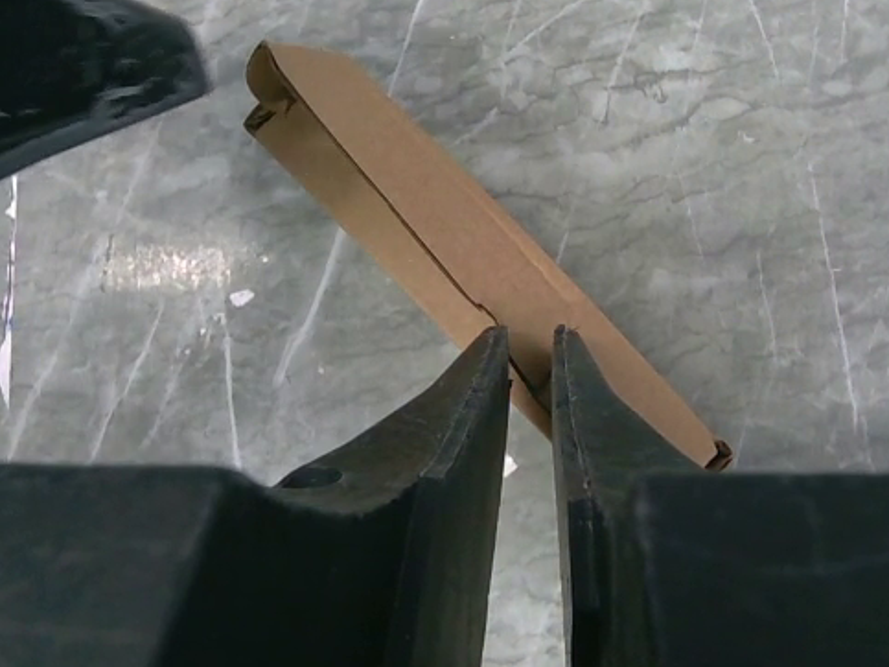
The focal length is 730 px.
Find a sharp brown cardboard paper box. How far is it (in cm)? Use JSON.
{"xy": [326, 120], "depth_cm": 15.7}
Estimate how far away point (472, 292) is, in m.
0.15
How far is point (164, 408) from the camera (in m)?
0.25
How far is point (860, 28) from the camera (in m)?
0.25
